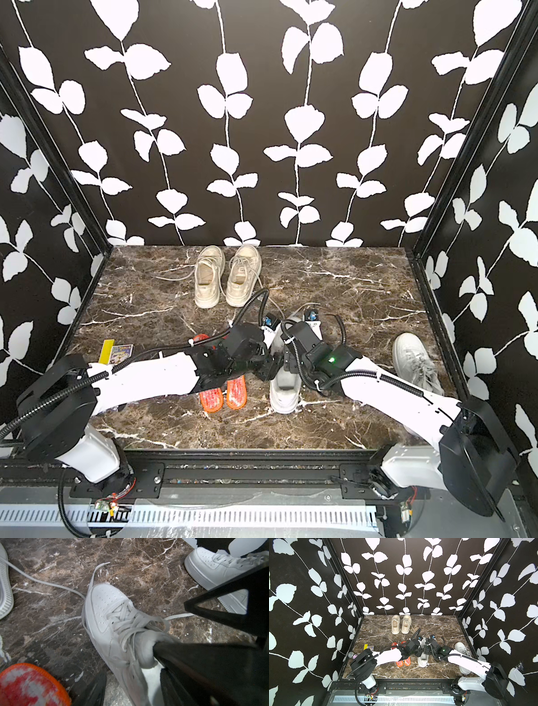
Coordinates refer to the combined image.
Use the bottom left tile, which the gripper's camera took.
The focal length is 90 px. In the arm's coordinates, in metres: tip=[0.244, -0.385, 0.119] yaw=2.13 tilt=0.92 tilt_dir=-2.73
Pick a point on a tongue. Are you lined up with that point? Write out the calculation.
Tongue: at (145, 648)
Spot straight below the gripper: (122, 669)
Error right in the picture: about 0.010 m
Error up in the picture: about 0.020 m
Picture right, in the arm's axes = (cos(yaw), sin(yaw)) = (cos(2.13), sin(2.13)) = (-0.531, 0.848)
Picture up, in the arm's axes = (-sin(yaw), cos(yaw)) = (-0.848, -0.531)
Move = error right * picture right + error up * picture up = 0.010 * (-0.531, 0.848) + 0.020 * (-0.848, -0.531) = (-0.022, -0.002) m
Target = tip + move = (0.244, -0.385) + (-0.022, -0.002) = (0.222, -0.387) m
Length of the move = sqrt((-0.022)^2 + (-0.002)^2) = 0.022 m
Lined up (within 0.02 m)? 0.022 >= 0.02, so no
